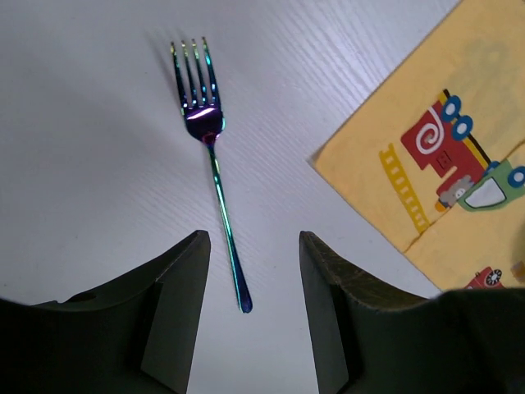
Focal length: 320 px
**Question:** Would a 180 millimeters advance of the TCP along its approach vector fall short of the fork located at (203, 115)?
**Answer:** No.

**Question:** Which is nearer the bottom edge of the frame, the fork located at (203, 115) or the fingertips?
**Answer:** The fingertips.

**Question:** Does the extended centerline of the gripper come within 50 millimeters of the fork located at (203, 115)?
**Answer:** Yes.

